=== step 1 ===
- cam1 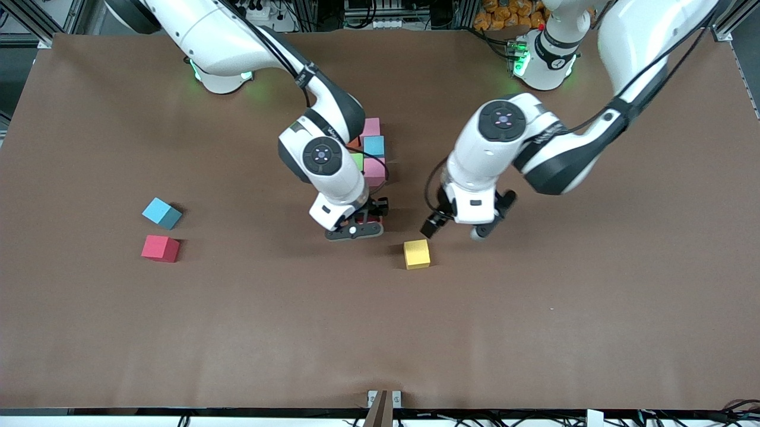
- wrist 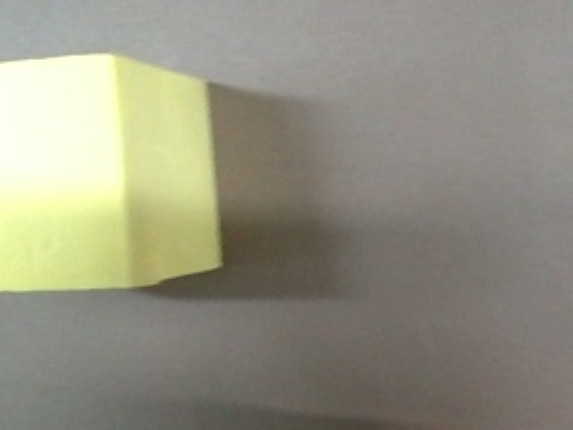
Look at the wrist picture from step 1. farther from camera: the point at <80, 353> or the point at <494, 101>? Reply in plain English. Comparing the point at <494, 101> and the point at <80, 353>, the more distant object is the point at <80, 353>.
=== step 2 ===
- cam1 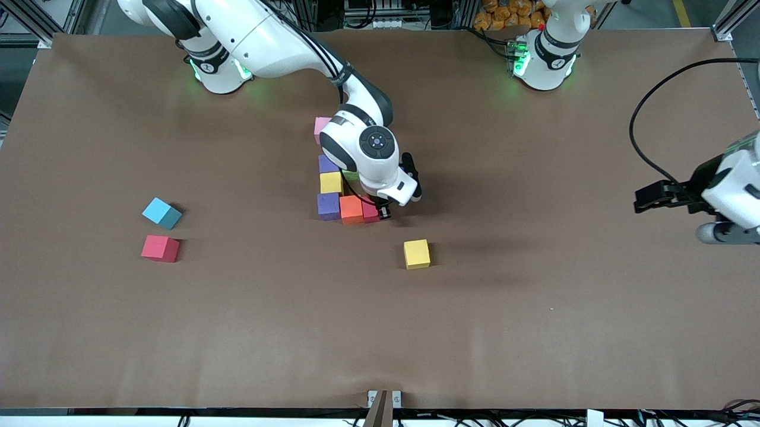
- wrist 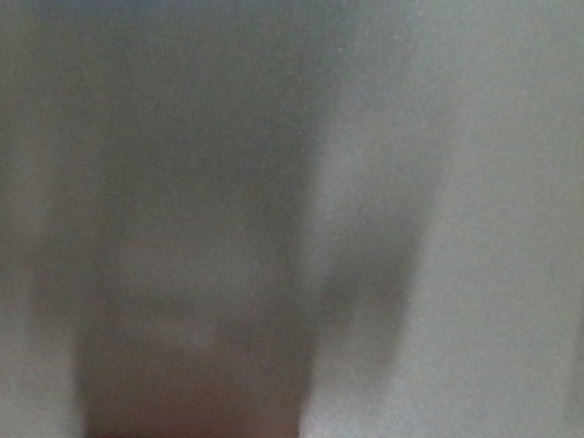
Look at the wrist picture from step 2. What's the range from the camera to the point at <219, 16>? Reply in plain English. The camera's distance to the point at <219, 16> comes out to 18.8 cm.
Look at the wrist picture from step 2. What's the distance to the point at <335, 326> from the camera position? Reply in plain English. Measured from the camera, the point at <335, 326> is 19.1 cm away.
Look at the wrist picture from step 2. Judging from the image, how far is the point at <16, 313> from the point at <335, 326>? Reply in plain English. Measured in 3D, the distance from the point at <16, 313> to the point at <335, 326> is 9.3 cm.
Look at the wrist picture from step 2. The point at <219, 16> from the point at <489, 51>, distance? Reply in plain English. The direct distance between the point at <219, 16> and the point at <489, 51> works out to 7.5 cm.
